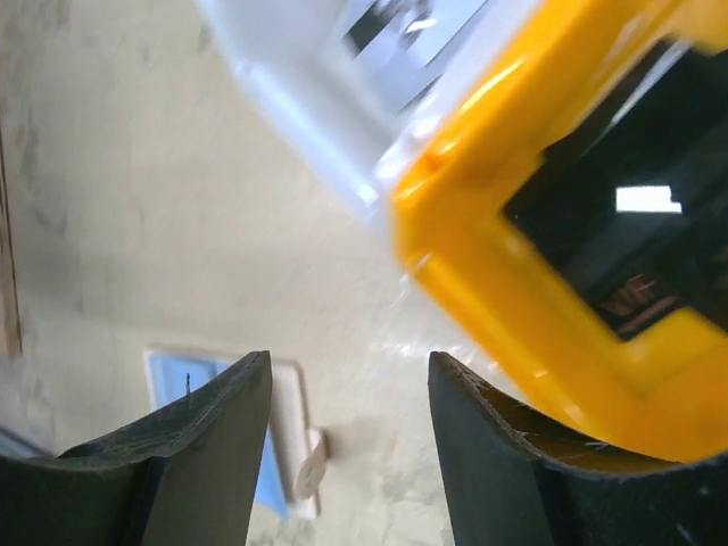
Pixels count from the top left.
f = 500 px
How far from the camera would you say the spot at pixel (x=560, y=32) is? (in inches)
5
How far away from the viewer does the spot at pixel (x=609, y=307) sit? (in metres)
0.20
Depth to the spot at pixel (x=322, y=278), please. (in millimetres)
281
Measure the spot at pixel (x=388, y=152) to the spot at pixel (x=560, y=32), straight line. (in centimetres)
6
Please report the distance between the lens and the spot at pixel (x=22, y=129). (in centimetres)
44
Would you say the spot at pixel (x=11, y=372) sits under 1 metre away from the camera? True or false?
true
